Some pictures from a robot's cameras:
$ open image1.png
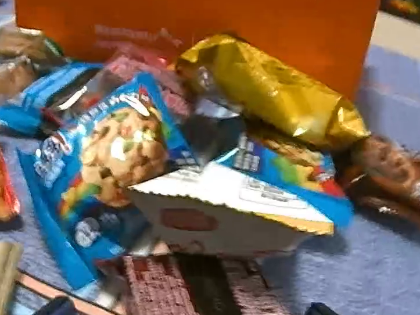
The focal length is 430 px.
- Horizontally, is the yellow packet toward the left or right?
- Right
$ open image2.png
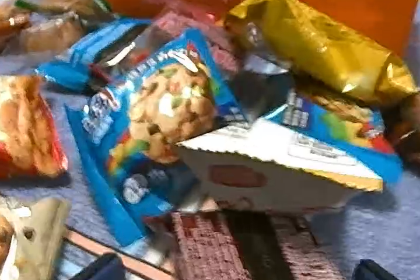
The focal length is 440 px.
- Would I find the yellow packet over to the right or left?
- Right
